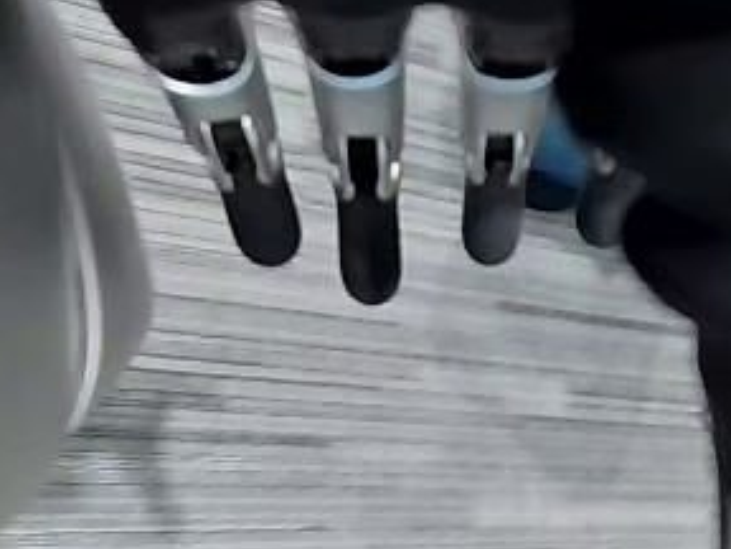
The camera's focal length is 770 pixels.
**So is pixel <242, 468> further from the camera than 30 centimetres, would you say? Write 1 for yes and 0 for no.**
1

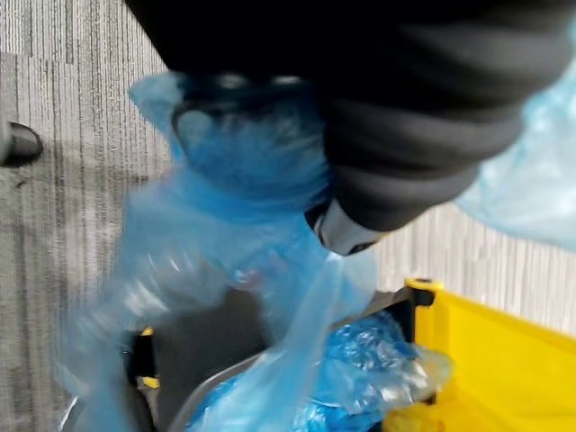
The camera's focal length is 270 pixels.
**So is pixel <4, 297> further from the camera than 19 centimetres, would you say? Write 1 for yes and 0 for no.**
1

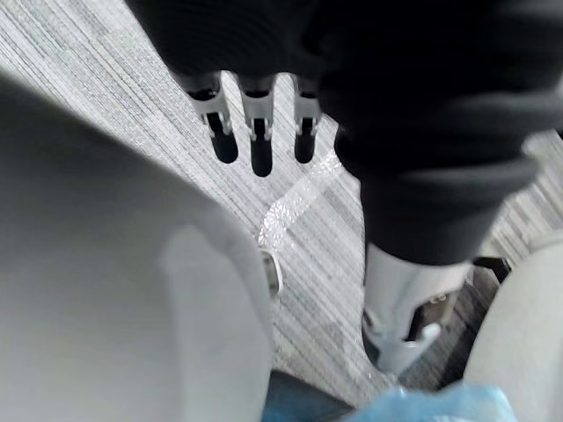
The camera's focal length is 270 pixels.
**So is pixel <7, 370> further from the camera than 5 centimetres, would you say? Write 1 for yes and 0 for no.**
1

